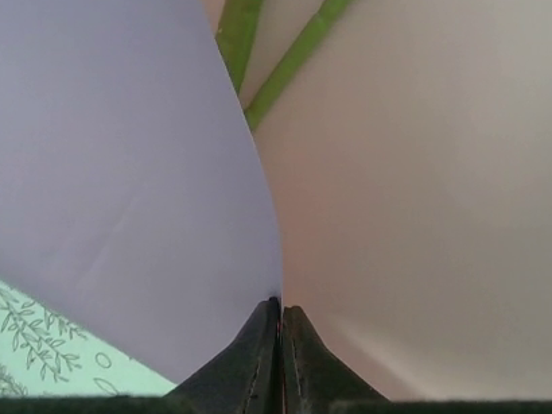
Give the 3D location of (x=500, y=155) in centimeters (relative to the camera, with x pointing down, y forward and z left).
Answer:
(-1.2, 12.9, -5.5)

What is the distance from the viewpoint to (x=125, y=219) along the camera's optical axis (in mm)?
171

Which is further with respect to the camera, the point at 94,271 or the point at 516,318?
the point at 94,271

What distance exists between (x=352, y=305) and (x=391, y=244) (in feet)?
0.072

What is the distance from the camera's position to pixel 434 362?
0.148 m

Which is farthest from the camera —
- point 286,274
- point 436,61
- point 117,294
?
point 117,294

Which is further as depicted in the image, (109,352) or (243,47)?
(109,352)

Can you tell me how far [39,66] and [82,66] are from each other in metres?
0.016

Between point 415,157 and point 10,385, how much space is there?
0.598 feet

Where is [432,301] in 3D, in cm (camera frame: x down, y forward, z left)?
(2.6, 14.3, -4.3)

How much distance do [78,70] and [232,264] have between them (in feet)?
0.245

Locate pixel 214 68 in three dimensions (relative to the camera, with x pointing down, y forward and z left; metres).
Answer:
(-0.038, 0.149, 0.017)

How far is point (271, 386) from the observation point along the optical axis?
0.290 feet

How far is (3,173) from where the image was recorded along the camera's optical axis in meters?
0.183

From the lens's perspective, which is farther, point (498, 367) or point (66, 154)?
point (66, 154)

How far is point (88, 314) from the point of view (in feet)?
0.612

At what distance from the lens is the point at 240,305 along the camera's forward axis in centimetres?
16.4

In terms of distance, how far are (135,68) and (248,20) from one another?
0.124 feet

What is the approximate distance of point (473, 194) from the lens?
133mm

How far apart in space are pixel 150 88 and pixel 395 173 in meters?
0.075

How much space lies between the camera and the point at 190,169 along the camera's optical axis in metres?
0.159

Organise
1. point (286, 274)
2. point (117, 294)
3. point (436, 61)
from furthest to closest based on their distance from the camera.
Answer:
point (117, 294) → point (286, 274) → point (436, 61)

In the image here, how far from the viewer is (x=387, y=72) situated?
0.437 feet
